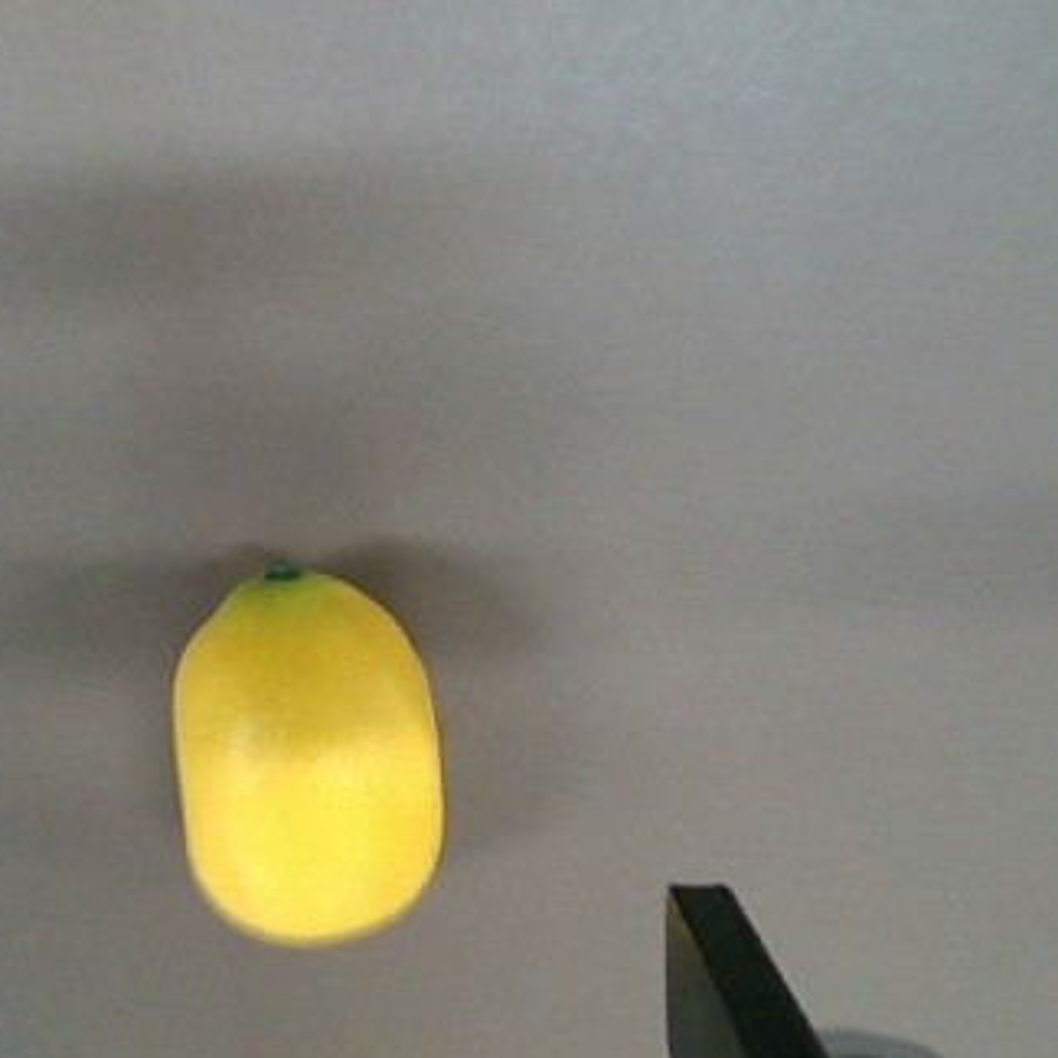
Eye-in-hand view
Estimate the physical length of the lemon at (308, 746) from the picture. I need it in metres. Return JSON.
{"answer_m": 0.081}
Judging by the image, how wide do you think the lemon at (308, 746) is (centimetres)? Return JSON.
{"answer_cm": 5.5}
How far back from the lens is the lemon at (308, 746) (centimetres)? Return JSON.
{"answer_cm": 25.6}
